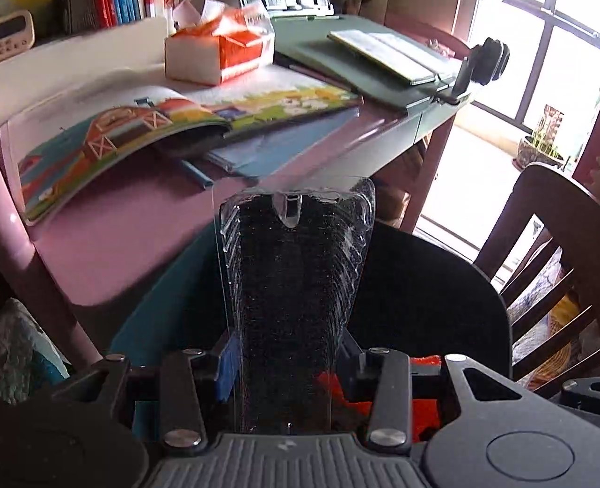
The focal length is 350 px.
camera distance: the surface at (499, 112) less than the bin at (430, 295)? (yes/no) No
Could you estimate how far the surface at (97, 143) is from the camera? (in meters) Approximately 0.239 m
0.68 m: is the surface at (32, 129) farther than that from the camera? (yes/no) No
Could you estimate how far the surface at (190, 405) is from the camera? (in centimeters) Approximately 6.9 cm
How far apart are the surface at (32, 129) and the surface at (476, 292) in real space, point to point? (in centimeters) Approximately 45.2 cm
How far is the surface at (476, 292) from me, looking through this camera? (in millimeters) Approximately 241 mm
